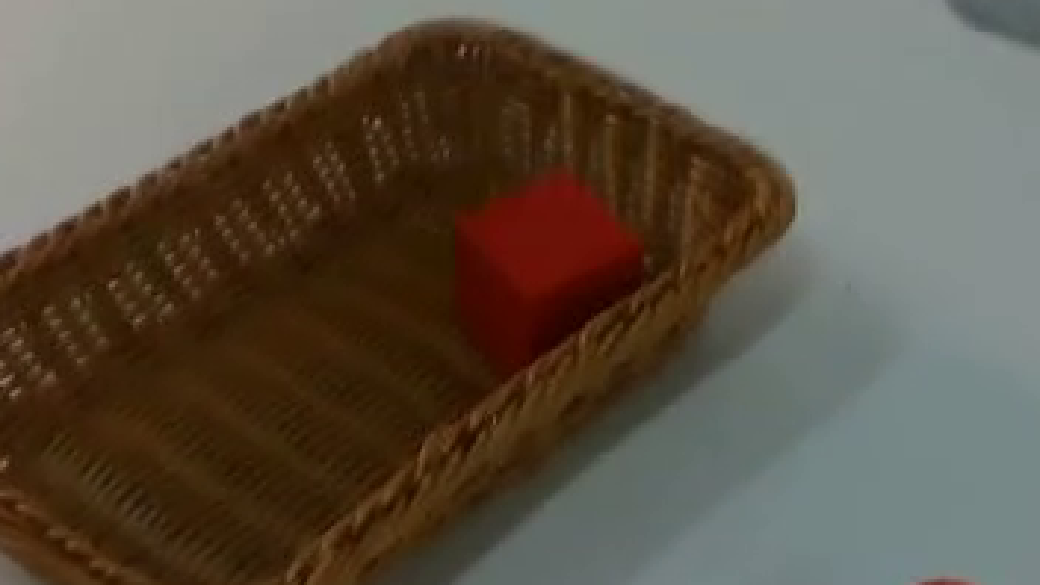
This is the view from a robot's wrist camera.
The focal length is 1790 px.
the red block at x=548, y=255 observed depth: 24 in
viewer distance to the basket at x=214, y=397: 25 in
